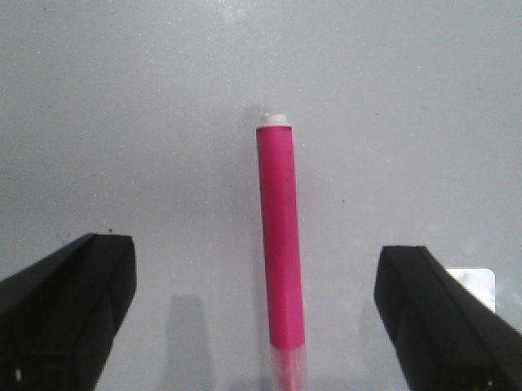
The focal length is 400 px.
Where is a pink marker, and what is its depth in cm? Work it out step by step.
Pixel: (274, 130)
Edges: (265, 253), (298, 251)
Size in the image = sqrt((298 - 265)^2 + (253 - 251)^2) = 33 px
Real size: about 1.4 cm
Depth = focal length * real size / size in the image = 400 * 1.4 / 33 = 17.0 cm
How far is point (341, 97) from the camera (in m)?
0.179
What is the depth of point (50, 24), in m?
0.183
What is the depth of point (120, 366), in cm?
18.2
